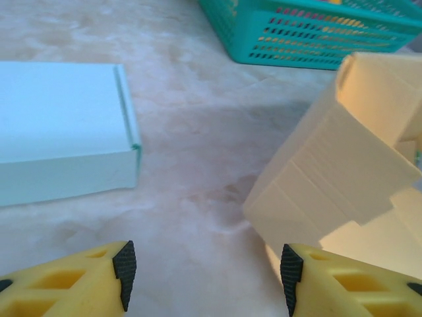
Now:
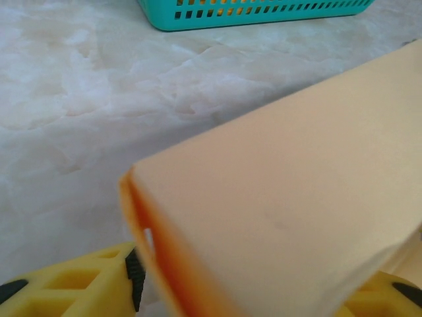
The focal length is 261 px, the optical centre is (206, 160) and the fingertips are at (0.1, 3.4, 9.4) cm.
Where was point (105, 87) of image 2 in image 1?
[207, 91]
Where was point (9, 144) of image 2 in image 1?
[160, 113]
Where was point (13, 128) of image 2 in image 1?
[161, 105]
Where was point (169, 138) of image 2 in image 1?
[246, 127]
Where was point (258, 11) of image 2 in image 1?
[300, 60]
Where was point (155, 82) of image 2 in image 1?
[235, 94]
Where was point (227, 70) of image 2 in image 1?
[278, 94]
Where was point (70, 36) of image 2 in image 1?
[182, 56]
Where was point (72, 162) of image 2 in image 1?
[195, 129]
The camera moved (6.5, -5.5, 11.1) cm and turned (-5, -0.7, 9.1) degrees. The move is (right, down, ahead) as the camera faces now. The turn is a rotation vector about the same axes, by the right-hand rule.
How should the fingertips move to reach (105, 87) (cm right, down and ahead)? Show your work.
In image 1: (207, 91)
Lens distortion: small
Without the rotation = (207, 91) rotated by (5, 0.7, -9.1) degrees = (197, 67)
Parallax in x = 197 - 105 = 92 px
Pixels from centre = 197 - 206 = -9 px
Depth = (focal length * move right - pixels from centre * move ahead) / parallax = (261 * 6.5 - (-9) * 11.1) / 92 = (1696.5 - (-99.9)) / 92 = 1796.4 / 92 = 19.5 cm
Right of the camera = (x - centre x) * depth / focal length = (105 - 206) * 19.5 / 261 = -7.5 cm
Down from the camera = (y - centre y) * depth / focal length = (87 - 160) * 19.5 / 261 = -5.5 cm
From the fingertips = (right, down, depth) - fingertips = (-7.5, -5.5, 19.5) - (0.1, 3.4, 9.4) = (-7.6, -8.9, 10.1) cm
If I closed now, would that point be between the fingertips? no
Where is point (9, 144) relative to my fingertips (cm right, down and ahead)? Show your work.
In image 1: (160, 113)
Lens distortion: small
Without the rotation = (160, 113) rotated by (5, 0.7, -9.1) degrees = (154, 97)
Parallax in x = 154 - 9 = 145 px
Pixels from centre = 154 - 206 = -52 px
Depth = (focal length * move right - pixels from centre * move ahead) / parallax = (261 * 6.5 - (-52) * 11.1) / 145 = (1696.5 - (-577.2)) / 145 = 2273.7 / 145 = 15.7 cm
Right of the camera ≈ -12.1 cm
Down from the camera ≈ -1.0 cm
From the fingertips = (right, down, depth) - fingertips = (-12.1, -1.0, 15.7) - (0.1, 3.4, 9.4) = (-12.2, -4.4, 6.3) cm
If I closed now, would that point be between the fingertips? no
